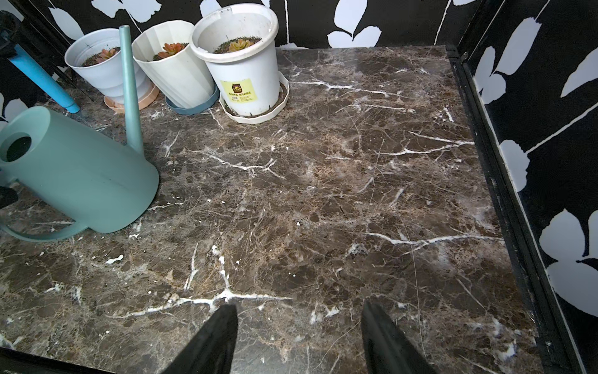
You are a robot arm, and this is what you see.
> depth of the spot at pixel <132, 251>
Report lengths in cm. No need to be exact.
37 cm
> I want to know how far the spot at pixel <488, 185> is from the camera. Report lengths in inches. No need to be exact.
14 in
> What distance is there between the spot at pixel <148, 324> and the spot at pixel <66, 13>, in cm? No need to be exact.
85 cm
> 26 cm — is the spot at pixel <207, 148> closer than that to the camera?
No
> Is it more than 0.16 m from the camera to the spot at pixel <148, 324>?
Yes
